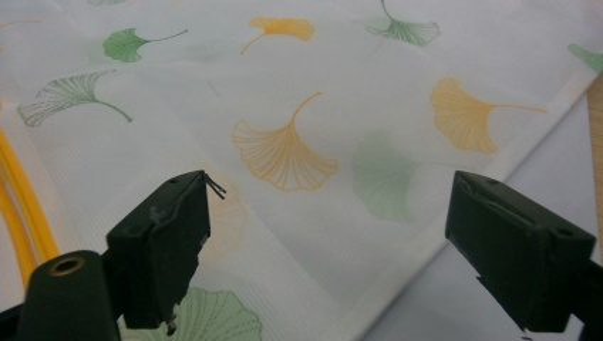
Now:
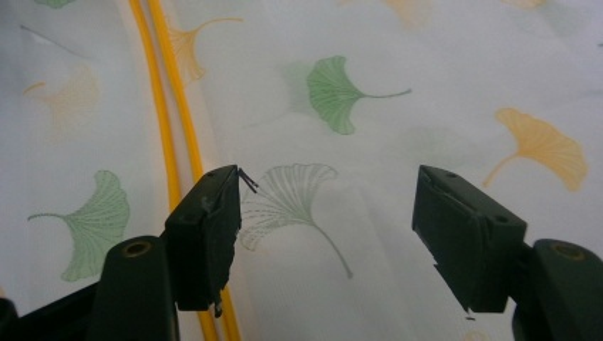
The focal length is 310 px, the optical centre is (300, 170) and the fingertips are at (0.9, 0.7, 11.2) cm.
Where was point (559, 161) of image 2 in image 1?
[296, 30]
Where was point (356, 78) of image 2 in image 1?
[143, 35]
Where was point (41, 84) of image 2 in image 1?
out of view
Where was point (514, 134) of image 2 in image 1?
[263, 27]
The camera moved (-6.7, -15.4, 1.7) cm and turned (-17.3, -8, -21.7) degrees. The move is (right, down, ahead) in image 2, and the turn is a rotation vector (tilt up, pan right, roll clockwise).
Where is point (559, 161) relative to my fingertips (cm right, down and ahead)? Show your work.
In image 1: (296, 30)
Lens distortion: small
Corrected for the turn = (296, 30) rotated by (17.3, 8, 21.7) degrees = (428, -87)
Disparity in y = -87 - 161 = -248 px
Pixels from centre = -87 - 170 = -257 px
Depth = (focal length × move down - pixels from centre × move ahead) / disparity = (310 × (-15.4) - (-257) × 1.7) / (-248) = (-4774 - (-436.9)) / (-248) = -4337.1 / (-248) = 17.5 cm
Right of the camera ≈ 14.8 cm
Down from the camera ≈ -0.5 cm
From the fingertips = (right, down, depth) - fingertips = (14.8, -0.5, 17.5) - (0.9, 0.7, 11.2) = (13.9, -1.2, 6.3) cm
Between the fingers? no
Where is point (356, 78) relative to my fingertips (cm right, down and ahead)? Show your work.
In image 1: (143, 35)
Lens distortion: small
Corrected for the turn = (143, 35) rotated by (17.3, 8, 21.7) degrees = (253, -138)
Disparity in y = -138 - 78 = -216 px
Pixels from centre = -138 - 170 = -308 px
Depth = (focal length × move down - pixels from centre × move ahead) / disparity = (310 × (-15.4) - (-308) × 1.7) / (-216) = (-4774 - (-523.6)) / (-216) = -4250.4 / (-216) = 19.7 cm
Right of the camera = (x - centre x) × depth / focal length = (356 - 300) × 19.7 / 310 = 3.6 cm
Down from the camera = (y - centre y) × depth / focal length = (78 - 170) × 19.7 / 310 = -5.8 cm
From the fingertips = (right, down, depth) - fingertips = (3.6, -5.8, 19.7) - (0.9, 0.7, 11.2) = (2.7, -6.5, 8.5) cm
Between the fingers? no
